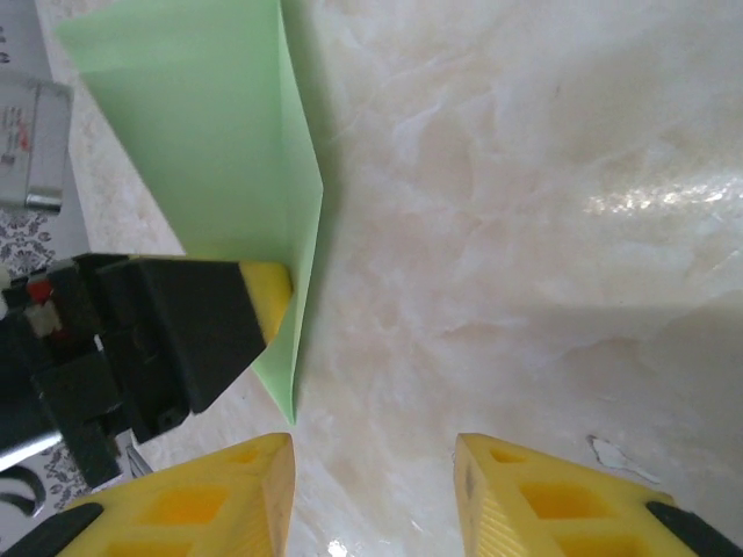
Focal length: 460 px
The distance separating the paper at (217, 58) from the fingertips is 18.7 cm.
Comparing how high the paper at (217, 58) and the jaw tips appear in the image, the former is higher.
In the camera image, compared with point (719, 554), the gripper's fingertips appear higher.
